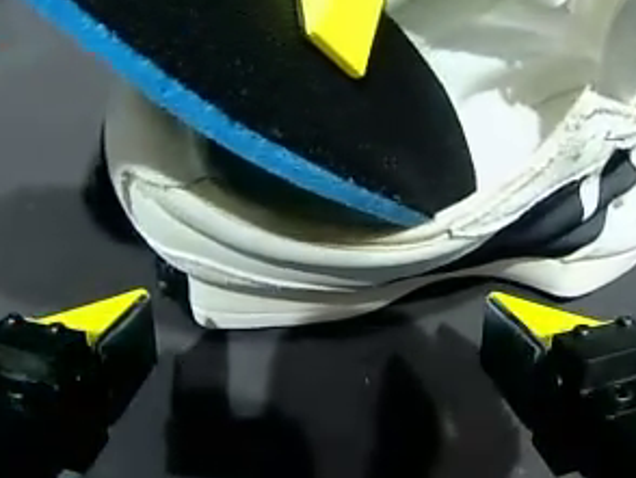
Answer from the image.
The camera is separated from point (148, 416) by 17 centimetres.
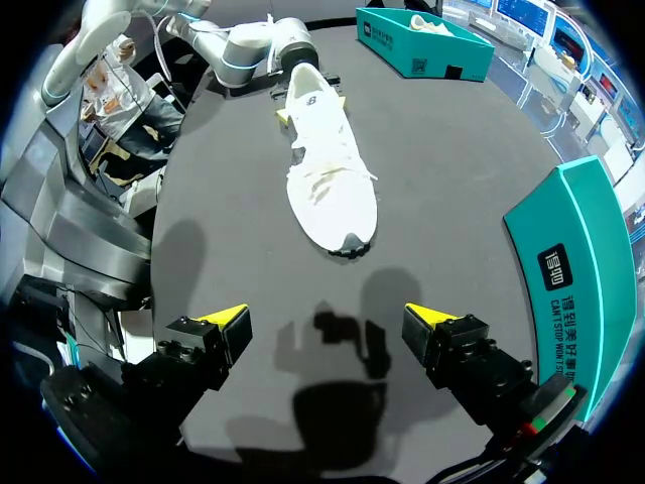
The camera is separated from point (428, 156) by 31 centimetres.
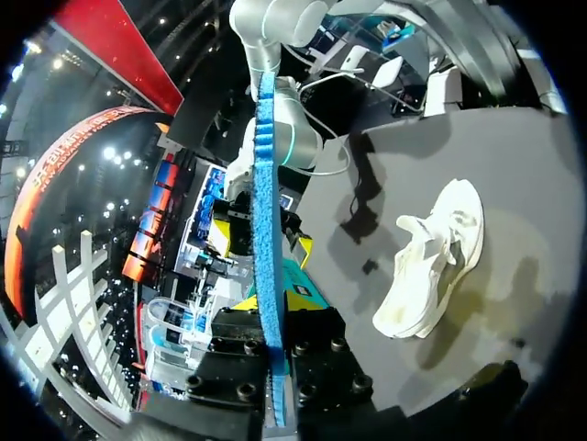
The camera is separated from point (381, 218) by 46 centimetres.
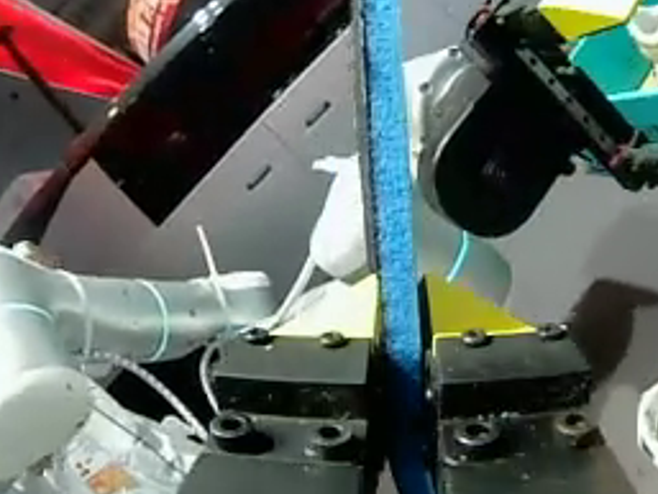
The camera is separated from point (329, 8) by 256 centimetres.
